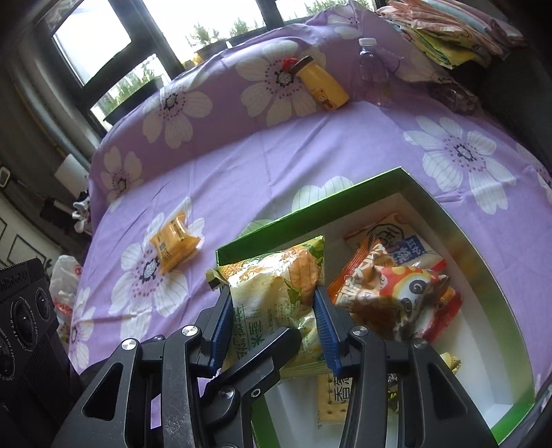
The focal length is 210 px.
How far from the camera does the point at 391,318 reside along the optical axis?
12.5cm

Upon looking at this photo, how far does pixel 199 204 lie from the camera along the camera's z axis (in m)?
0.353

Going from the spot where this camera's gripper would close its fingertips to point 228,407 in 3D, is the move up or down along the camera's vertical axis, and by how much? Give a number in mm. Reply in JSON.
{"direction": "down", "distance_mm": 24}

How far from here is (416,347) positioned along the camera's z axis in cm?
6.1

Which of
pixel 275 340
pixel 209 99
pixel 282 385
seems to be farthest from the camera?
pixel 209 99

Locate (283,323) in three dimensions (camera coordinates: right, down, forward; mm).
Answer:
(4, 45, 103)

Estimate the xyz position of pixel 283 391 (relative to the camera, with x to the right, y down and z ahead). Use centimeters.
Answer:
(0.9, 14.3, 15.8)

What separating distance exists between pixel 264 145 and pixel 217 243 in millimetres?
218

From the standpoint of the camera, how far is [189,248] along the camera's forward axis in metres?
0.285

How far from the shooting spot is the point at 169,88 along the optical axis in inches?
16.87

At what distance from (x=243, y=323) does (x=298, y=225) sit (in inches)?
4.49

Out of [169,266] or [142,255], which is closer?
[169,266]

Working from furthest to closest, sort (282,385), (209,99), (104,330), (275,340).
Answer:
(209,99), (104,330), (282,385), (275,340)

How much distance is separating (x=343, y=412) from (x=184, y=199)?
397 millimetres

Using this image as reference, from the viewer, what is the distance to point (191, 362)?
6.3cm

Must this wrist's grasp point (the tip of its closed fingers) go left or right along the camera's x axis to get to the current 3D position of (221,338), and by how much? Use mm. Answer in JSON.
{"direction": "left", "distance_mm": 24}

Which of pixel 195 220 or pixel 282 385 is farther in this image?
pixel 195 220

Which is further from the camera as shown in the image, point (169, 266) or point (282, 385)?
point (169, 266)

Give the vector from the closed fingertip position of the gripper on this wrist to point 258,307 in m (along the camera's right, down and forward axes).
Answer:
(-0.009, 0.000, -0.026)

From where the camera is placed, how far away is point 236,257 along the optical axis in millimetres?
201

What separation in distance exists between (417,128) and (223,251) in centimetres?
38.8

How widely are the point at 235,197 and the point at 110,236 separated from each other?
37.0 cm

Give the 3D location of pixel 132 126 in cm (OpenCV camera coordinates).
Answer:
(-41.0, -31.7, 45.5)

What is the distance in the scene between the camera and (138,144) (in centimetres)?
48.0

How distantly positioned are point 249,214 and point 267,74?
0.358 meters

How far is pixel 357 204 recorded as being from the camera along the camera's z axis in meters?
0.195

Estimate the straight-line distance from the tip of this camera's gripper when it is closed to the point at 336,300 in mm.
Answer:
51
